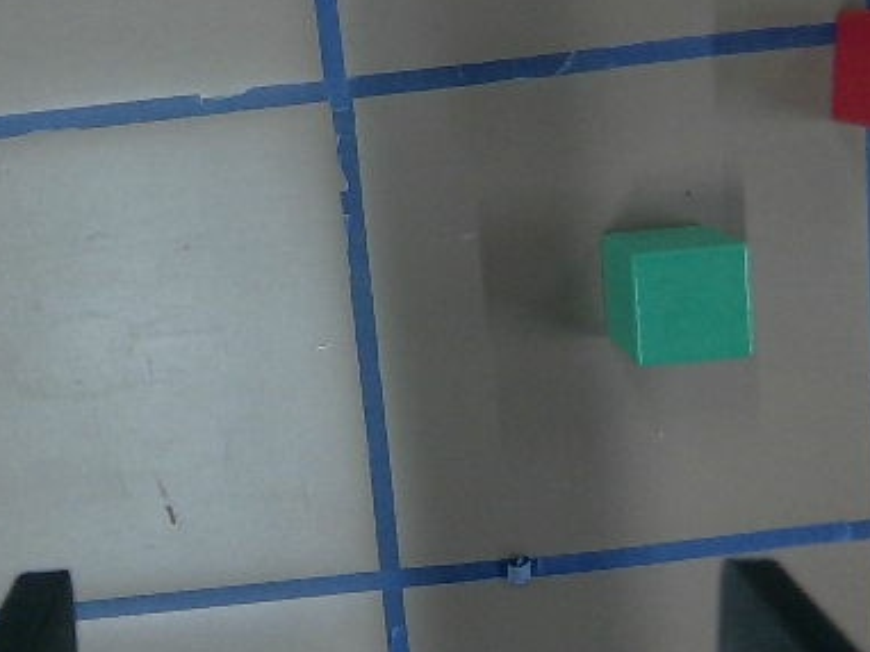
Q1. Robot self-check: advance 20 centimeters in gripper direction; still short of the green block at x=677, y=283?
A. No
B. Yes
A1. B.

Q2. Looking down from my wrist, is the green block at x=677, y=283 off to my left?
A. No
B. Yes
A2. A.

